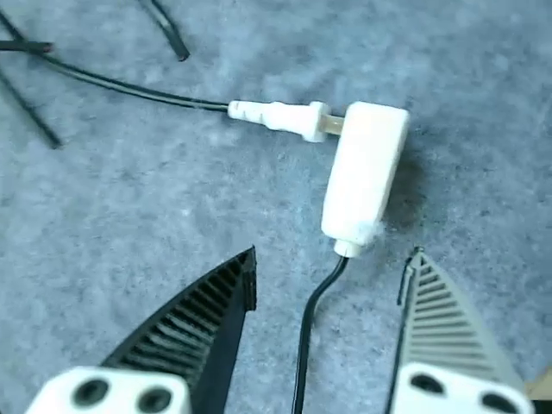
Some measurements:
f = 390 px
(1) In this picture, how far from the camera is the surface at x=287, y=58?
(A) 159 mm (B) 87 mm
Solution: A
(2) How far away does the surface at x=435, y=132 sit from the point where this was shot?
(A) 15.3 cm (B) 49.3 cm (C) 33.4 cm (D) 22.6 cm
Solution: A
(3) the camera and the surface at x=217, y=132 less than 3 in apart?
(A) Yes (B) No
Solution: B
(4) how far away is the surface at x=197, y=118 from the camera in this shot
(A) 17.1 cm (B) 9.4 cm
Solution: A
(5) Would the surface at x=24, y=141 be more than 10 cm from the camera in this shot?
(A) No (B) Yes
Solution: B
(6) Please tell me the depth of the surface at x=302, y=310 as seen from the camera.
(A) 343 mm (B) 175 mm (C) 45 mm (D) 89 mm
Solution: B
